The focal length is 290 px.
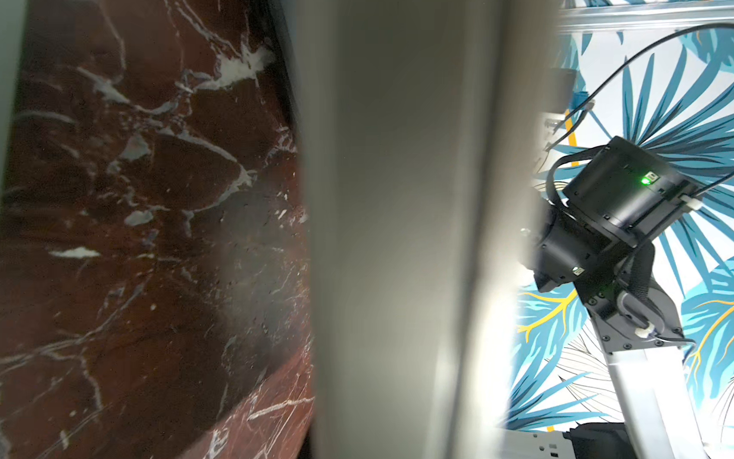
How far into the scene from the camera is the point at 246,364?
245 mm

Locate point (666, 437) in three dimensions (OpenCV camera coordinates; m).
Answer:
(0.303, 0.196, 0.302)

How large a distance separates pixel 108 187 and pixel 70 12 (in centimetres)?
6.4

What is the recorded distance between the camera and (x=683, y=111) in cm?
58.5

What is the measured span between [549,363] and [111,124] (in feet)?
2.796

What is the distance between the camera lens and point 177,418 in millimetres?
187

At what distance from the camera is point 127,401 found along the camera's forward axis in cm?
15.5

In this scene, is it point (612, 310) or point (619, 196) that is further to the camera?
point (612, 310)

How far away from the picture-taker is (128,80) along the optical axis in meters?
0.129

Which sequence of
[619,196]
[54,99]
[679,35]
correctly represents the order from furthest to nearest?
[679,35] → [619,196] → [54,99]

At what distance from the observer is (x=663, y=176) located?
0.227 metres

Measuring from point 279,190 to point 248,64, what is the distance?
0.092 m

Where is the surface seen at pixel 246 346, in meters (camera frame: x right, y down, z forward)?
(-0.099, 0.089, 0.240)

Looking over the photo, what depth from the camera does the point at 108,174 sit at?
12.9 centimetres

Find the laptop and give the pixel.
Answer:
(399, 230)

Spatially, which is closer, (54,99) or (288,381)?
(54,99)

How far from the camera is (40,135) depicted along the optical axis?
0.347ft

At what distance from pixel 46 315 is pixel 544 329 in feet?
2.669
